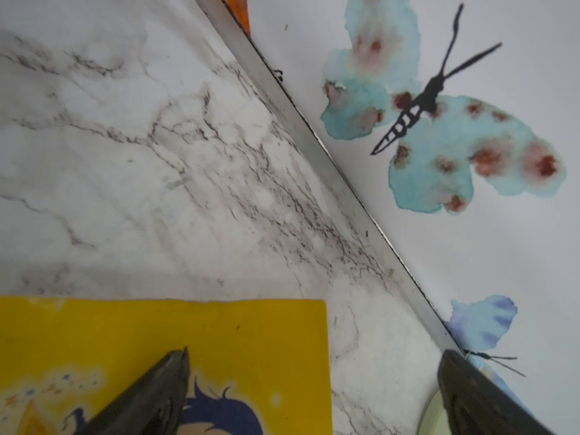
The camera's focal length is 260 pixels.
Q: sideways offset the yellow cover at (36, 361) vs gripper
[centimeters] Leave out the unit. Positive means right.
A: -8.7
